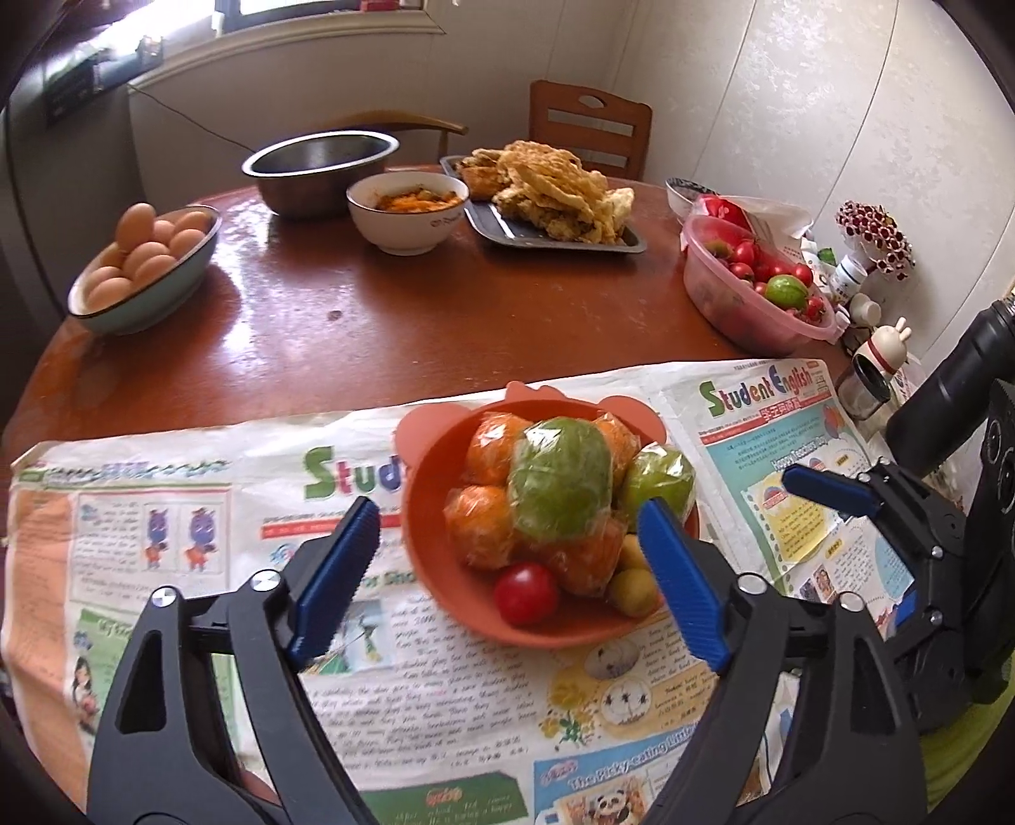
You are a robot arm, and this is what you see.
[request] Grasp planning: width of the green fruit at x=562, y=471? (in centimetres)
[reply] 4.2 cm
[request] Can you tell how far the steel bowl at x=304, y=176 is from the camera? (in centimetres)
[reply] 29.5 cm
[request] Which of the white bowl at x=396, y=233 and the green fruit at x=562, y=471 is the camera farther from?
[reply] the white bowl
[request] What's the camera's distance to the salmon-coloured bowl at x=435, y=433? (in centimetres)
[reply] 20.0 cm
